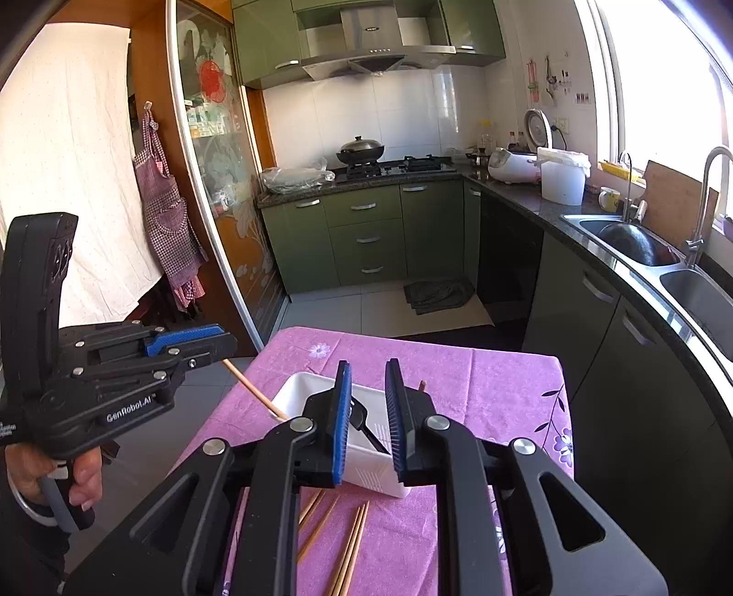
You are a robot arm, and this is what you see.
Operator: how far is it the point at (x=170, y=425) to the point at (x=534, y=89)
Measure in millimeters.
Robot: 2945 mm
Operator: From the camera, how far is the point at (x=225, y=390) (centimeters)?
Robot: Approximately 141.7 cm.
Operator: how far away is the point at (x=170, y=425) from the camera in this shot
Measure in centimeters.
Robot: It's about 121.2 cm away.
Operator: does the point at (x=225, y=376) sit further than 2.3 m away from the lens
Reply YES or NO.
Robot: NO
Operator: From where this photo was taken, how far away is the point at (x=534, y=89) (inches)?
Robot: Estimated at 43.9 in.
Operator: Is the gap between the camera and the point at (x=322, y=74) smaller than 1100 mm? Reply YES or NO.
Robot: NO
